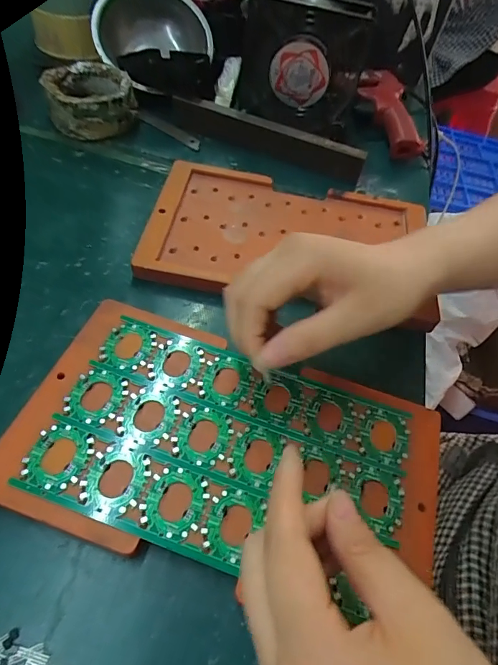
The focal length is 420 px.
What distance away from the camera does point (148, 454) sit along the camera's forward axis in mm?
236

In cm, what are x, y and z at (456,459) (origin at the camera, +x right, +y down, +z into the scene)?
(18.8, 11.5, 38.1)

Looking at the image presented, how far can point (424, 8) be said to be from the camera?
0.50 metres

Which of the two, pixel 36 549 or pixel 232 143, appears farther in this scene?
pixel 232 143

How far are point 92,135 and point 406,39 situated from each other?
410 mm

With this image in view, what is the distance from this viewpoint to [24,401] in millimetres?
257

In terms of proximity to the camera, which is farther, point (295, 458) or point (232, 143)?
point (232, 143)

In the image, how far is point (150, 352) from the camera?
10.81 inches

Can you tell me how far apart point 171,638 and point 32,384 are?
0.535 feet

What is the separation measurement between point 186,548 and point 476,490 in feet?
0.79

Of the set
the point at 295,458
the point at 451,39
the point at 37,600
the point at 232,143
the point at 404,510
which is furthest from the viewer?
the point at 451,39

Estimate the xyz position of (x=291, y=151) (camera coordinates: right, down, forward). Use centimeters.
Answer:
(4.3, -18.2, 42.6)

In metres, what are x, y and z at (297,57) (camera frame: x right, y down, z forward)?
(0.047, -0.267, 0.410)

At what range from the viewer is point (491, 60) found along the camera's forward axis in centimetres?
116.1

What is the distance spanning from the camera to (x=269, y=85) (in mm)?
440

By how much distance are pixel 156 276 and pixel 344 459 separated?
0.19m

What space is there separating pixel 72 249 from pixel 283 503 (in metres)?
0.27

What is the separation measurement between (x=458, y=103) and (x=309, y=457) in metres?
1.40

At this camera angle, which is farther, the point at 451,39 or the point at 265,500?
the point at 451,39

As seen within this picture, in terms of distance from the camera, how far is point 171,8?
46.9 cm

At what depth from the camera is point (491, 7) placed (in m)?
1.07

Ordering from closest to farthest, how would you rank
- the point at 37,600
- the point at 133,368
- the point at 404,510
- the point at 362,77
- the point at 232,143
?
the point at 37,600
the point at 404,510
the point at 133,368
the point at 232,143
the point at 362,77

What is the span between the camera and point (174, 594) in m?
0.21
